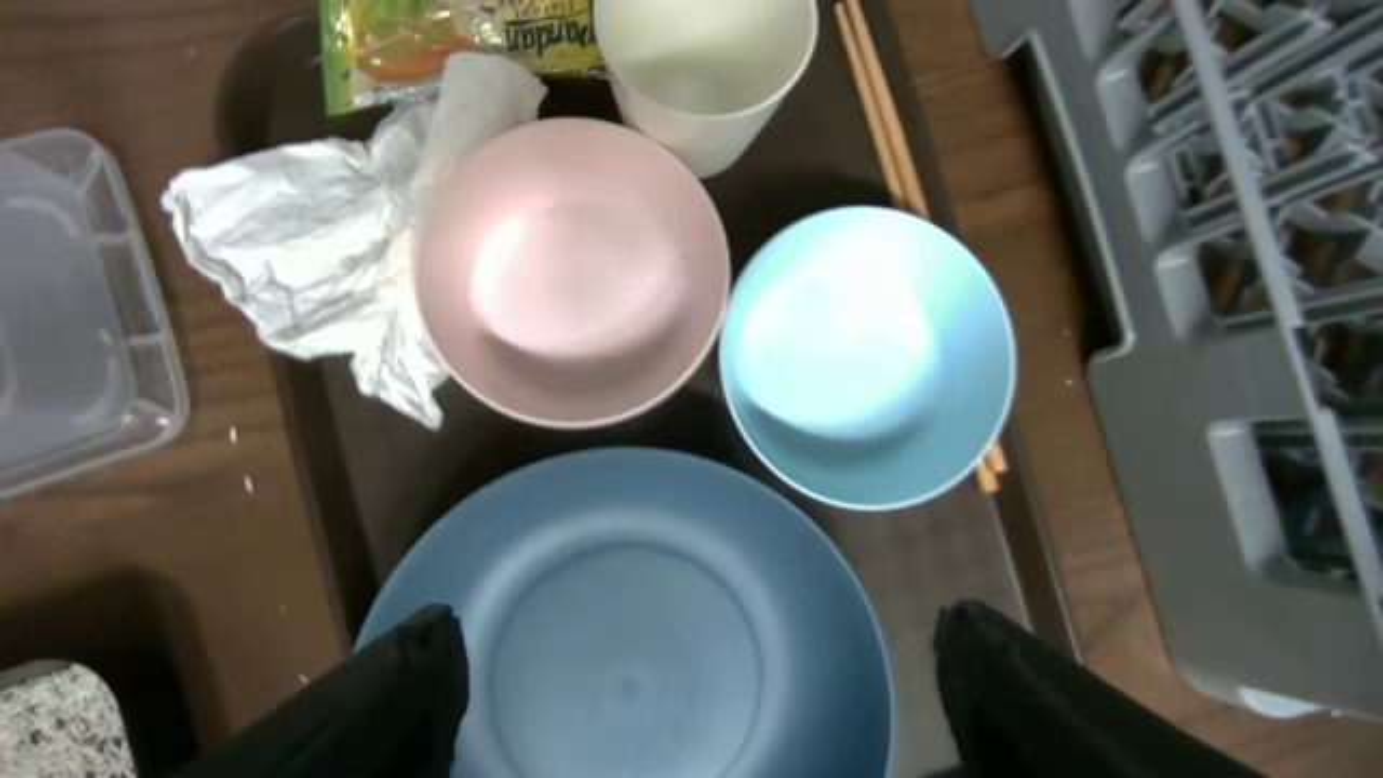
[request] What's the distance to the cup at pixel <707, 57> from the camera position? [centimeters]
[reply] around 26.3 cm
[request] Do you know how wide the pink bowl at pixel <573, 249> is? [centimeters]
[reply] around 12.0 cm
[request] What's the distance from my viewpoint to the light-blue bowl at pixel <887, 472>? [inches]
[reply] around 11.8 in
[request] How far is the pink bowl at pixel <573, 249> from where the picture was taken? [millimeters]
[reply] around 313 mm
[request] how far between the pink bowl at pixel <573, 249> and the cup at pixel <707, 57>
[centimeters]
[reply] around 10.0 cm
